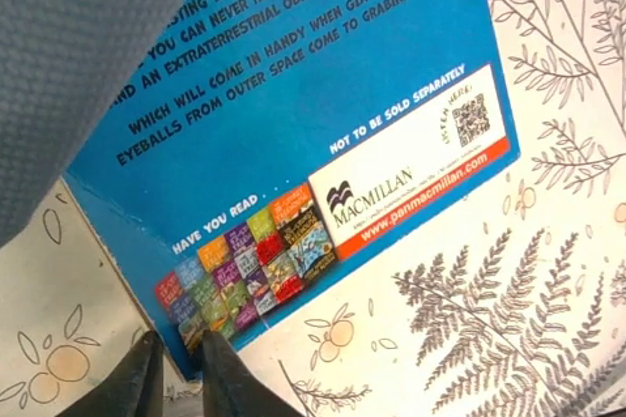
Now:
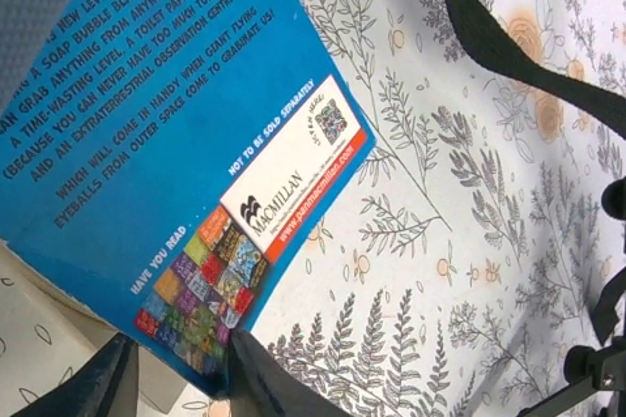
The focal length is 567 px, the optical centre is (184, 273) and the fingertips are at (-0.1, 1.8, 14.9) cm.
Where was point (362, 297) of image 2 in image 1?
[519, 234]
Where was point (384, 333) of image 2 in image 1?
[535, 278]
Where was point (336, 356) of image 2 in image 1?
[476, 294]
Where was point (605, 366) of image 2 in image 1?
out of view
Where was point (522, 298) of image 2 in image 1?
out of view
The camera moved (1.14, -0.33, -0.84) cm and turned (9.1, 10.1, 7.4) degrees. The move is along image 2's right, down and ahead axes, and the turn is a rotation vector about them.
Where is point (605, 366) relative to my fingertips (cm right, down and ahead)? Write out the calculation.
Match in image 1: out of view, so can't triangulate
Depth ≈ 26.6 cm
Right of the camera ≈ 20.0 cm
Down from the camera ≈ 4.4 cm
Offset = (right, down, depth) - fingertips = (20.0, 4.4, 26.6) - (-0.1, 1.8, 14.9) = (20.1, 2.6, 11.7) cm
If I closed now, would that point be between the fingertips? no
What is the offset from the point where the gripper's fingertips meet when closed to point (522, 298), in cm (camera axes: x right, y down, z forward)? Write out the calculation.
Match in image 1: out of view, so can't triangulate
Depth ≈ 31.1 cm
Right of the camera ≈ 18.7 cm
Down from the camera ≈ 1.4 cm
Offset = (right, down, depth) - fingertips = (18.7, 1.4, 31.1) - (-0.1, 1.8, 14.9) = (18.8, -0.4, 16.2) cm
If I closed now, would that point be between the fingertips? no
